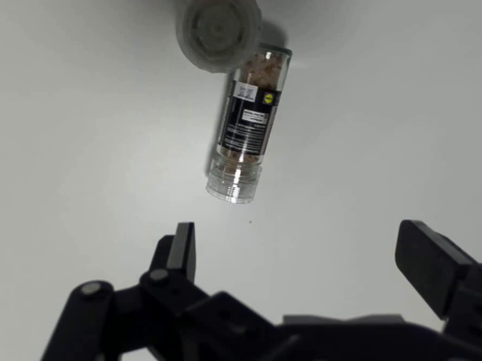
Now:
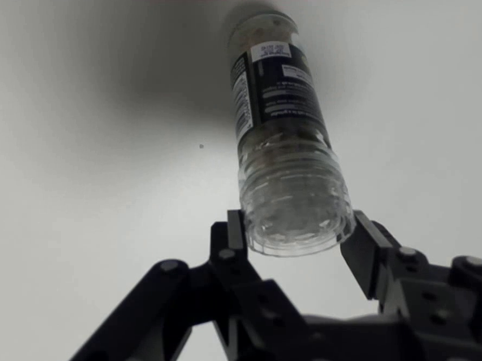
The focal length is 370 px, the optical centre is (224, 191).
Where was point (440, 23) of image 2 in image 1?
[417, 181]
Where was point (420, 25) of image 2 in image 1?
[405, 180]
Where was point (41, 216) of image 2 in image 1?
[136, 246]
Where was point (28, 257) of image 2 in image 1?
[118, 269]
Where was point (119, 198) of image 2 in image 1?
hidden
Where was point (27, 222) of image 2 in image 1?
[126, 247]
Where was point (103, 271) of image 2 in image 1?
hidden
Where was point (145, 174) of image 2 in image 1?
[210, 233]
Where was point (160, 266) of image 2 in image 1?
on the gripper
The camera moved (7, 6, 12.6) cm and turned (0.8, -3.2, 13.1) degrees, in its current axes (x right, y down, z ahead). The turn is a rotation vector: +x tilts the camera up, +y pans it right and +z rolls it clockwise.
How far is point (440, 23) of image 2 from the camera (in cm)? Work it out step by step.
In image 1: (417, 181)
Lens distortion: small
With the camera's turn undone = (417, 181) rotated by (-0.8, 3.2, -13.1) degrees = (437, 139)
Disparity in y = 139 - 23 = 116 px
Pixels from centre = 139 - 191 = -52 px
Depth = (focal length * move down - pixels from centre * move ahead) / disparity = (370 * 6 - (-52) * 12.6) / 116 = (2220 - (-655.2)) / 116 = 2875.2 / 116 = 24.8 cm
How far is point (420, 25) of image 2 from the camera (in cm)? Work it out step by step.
In image 1: (405, 180)
Lens distortion: small
With the camera's turn undone = (405, 180) rotated by (-0.8, 3.2, -13.1) degrees = (424, 141)
Disparity in y = 141 - 25 = 116 px
Pixels from centre = 141 - 191 = -50 px
Depth = (focal length * move down - pixels from centre * move ahead) / disparity = (370 * 6 - (-50) * 12.6) / 116 = (2220 - (-630)) / 116 = 2850 / 116 = 24.6 cm
